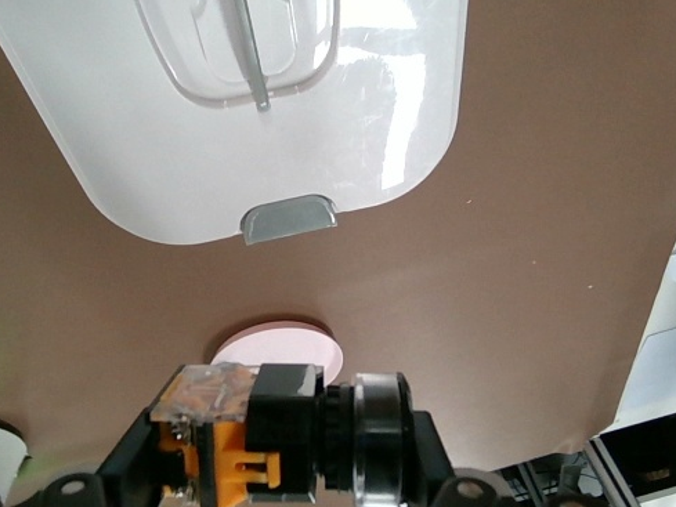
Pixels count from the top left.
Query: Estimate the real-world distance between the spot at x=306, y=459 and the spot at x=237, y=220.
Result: The distance of the spot at x=306, y=459 from the spot at x=237, y=220 is about 24.0 centimeters.
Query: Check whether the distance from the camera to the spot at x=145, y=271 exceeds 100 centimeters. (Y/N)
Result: N
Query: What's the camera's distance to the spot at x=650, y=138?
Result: Along the camera's viewing axis, the spot at x=650, y=138 is 59.4 centimeters out.
